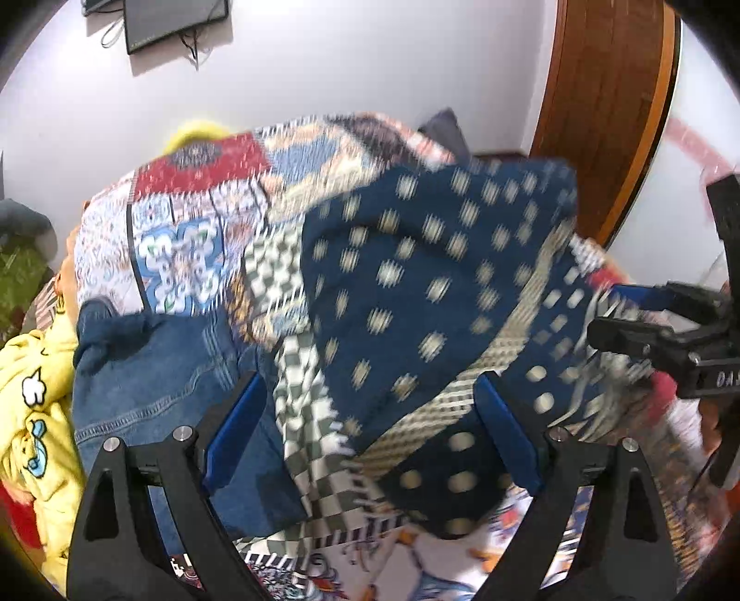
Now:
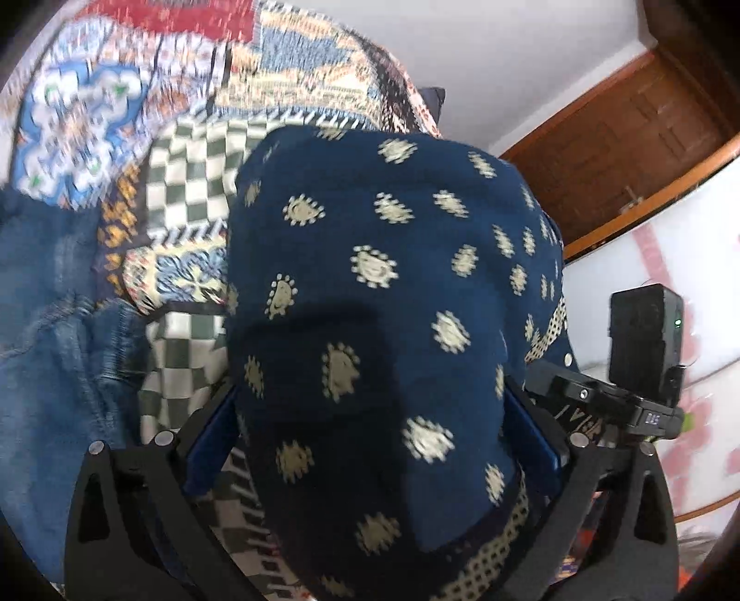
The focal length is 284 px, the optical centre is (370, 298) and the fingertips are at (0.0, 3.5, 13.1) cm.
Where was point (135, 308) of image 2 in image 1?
[264, 346]
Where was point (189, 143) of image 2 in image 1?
[265, 251]
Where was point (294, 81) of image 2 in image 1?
[312, 183]
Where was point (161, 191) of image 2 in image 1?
[259, 283]
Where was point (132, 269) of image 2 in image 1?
[257, 329]
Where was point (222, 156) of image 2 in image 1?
[288, 250]
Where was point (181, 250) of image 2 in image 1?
[284, 309]
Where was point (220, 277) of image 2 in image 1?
[308, 315]
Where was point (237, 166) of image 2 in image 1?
[298, 252]
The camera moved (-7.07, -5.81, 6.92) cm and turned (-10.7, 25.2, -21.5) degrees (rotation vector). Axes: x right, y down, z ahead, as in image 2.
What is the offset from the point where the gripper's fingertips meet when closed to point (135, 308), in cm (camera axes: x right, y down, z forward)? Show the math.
In image 1: (264, 346)
Lens distortion: large, but it has little effect on this depth
Corrected for the turn = (264, 346) rotated by (10.7, -25.2, 21.5) degrees = (78, 214)
Parallax in y = 214 - 308 = -94 px
Pixels from centre = 214 - 298 = -84 px
Depth = (focal length · move down - pixels from centre · move ahead) / parallax = (284 · (-5.81) - (-84) · 6.92) / (-94) = (-1650.04 - (-581.28)) / (-94) = -1068.76 / (-94) = 11.4 cm
Right of the camera ≈ -12.7 cm
Down from the camera ≈ 0.5 cm
From the fingertips = (right, down, depth) - fingertips = (-12.7, 0.5, 11.4) - (0.0, 3.5, 13.1) = (-12.7, -3.0, -1.7) cm
Would the fingertips close on that exact spot? no
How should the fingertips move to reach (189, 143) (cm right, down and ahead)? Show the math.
In image 1: (265, 251)
Lens distortion: too large to triangulate
Estimated depth ≈ 13.8 cm
Right of the camera ≈ -11.9 cm
Down from the camera ≈ -10.3 cm
From the fingertips = (right, down, depth) - fingertips = (-11.9, -10.3, 13.8) - (0.0, 3.5, 13.1) = (-11.9, -13.8, 0.7) cm
Would the fingertips close on that exact spot? no
